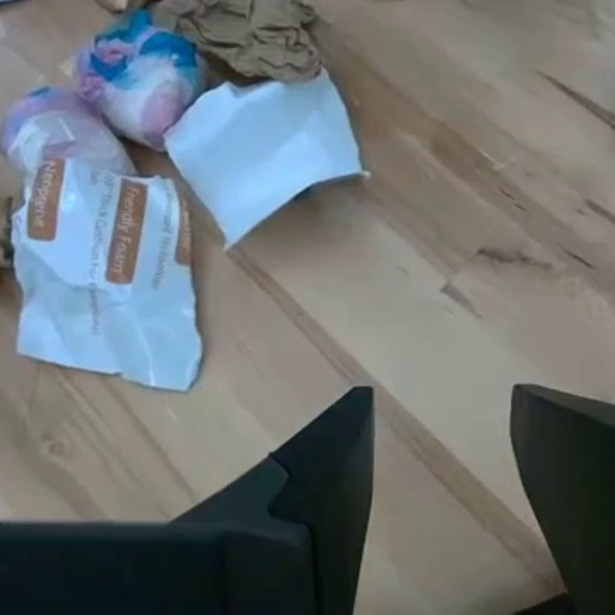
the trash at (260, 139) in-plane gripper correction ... left by 6.6 cm; up by 4.2 cm
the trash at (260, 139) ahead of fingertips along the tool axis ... 14.8 cm
